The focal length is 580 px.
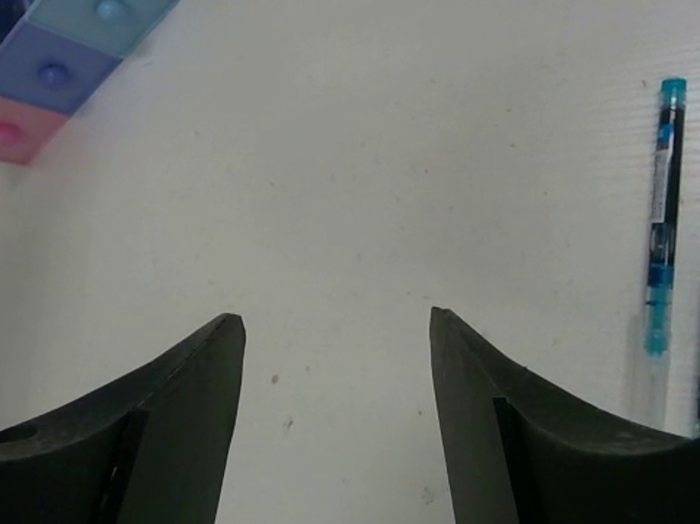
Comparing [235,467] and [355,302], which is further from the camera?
[235,467]

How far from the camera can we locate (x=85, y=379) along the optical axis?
0.435 meters

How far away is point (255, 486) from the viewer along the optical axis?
33.8 centimetres

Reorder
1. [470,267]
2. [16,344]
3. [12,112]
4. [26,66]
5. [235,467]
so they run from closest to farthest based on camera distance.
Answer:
[470,267] → [235,467] → [26,66] → [12,112] → [16,344]

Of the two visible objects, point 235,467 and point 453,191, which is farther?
point 235,467

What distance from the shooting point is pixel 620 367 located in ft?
0.777

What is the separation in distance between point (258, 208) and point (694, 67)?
237 mm

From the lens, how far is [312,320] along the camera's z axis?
1.064ft

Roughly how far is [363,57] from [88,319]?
0.937 ft

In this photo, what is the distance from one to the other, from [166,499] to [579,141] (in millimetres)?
228

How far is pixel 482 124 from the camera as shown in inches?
10.94

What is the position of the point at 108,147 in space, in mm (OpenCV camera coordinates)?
(-186, -88, 441)

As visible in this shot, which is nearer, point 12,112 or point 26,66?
point 26,66

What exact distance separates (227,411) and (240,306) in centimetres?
22.8

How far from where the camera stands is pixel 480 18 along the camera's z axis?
282mm

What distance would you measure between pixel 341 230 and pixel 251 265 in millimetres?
68

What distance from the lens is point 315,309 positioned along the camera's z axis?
0.324m

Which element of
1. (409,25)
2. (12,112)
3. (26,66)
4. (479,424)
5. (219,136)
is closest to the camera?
(479,424)

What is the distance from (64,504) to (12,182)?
542 millimetres

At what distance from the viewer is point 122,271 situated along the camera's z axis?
419mm

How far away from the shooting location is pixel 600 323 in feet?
0.797

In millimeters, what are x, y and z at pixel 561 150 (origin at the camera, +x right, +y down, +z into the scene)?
(95, -50, 257)

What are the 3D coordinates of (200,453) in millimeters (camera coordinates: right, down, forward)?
(-28, 36, 108)
